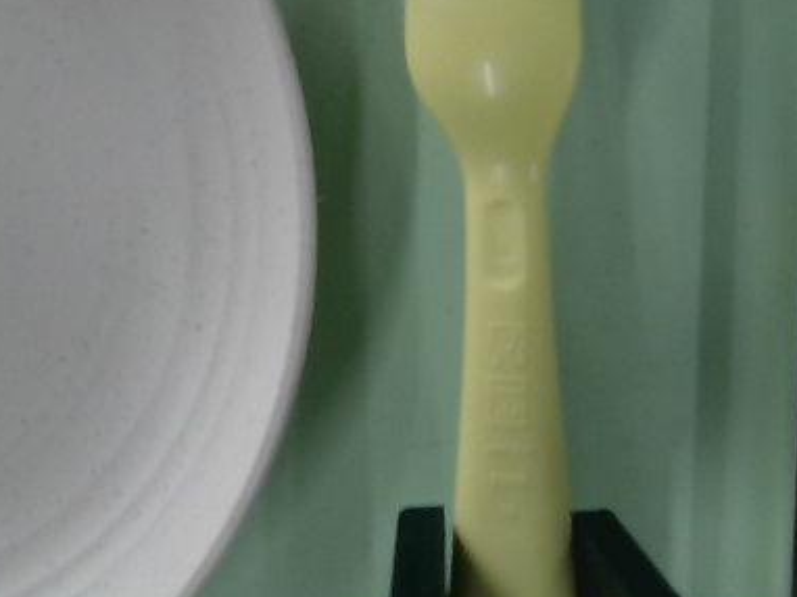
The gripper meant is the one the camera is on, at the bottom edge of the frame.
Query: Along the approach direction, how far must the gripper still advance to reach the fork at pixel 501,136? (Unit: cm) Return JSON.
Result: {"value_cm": 1.3}
